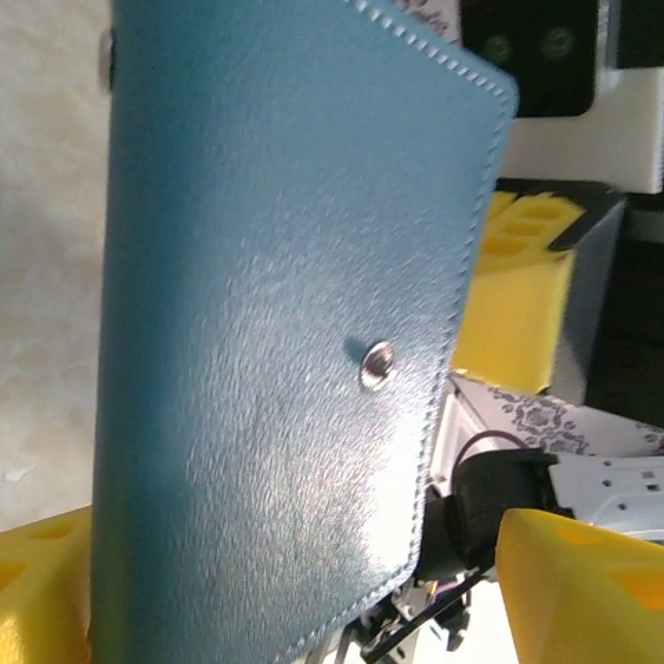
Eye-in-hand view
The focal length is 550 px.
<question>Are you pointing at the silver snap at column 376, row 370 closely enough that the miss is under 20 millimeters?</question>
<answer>No</answer>
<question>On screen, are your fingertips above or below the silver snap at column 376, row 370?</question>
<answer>Below</answer>
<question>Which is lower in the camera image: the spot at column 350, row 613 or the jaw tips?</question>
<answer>The spot at column 350, row 613</answer>
